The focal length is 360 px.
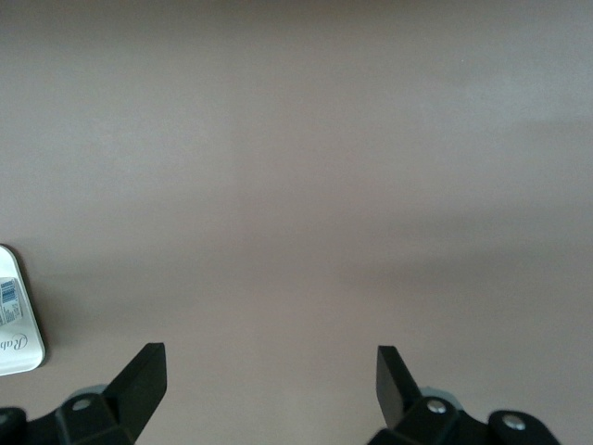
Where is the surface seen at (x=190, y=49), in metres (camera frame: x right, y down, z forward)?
(-0.160, -0.257, 0.525)

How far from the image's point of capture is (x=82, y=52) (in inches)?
20.67

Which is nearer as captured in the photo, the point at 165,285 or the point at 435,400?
the point at 435,400

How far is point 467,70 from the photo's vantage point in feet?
1.741

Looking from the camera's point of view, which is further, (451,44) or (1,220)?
(1,220)

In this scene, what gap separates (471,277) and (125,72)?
0.626m

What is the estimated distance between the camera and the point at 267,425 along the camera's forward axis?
0.627 m

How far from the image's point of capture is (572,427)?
2.060ft

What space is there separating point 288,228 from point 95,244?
311 mm

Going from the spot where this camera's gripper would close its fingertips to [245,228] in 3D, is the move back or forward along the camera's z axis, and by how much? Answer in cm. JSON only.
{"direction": "forward", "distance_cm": 40.5}

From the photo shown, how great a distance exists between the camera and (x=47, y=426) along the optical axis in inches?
4.03

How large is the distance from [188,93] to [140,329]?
0.391m

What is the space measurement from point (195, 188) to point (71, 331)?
0.325 meters

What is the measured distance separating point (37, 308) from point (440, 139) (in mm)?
706

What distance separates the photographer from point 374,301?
0.589 metres

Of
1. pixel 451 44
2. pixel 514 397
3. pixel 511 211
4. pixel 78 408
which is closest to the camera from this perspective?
pixel 78 408

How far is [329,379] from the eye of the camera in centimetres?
61.2

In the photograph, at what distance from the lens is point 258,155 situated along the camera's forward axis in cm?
55.0

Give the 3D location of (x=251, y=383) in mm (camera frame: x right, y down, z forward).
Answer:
(-81, 273, 613)

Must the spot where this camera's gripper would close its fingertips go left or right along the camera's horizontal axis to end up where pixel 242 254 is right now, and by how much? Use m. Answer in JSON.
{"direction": "left", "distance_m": 0.080}

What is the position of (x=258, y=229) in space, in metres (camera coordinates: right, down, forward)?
(-0.063, 0.009, 0.569)

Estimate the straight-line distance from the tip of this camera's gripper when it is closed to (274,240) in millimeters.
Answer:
410

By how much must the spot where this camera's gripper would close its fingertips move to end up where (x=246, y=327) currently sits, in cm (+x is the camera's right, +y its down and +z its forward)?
(-7.7, 11.3, 43.2)

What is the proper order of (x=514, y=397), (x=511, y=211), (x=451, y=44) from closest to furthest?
(x=451, y=44)
(x=511, y=211)
(x=514, y=397)

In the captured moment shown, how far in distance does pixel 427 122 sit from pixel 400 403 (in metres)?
0.505

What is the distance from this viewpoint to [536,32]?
0.523 meters
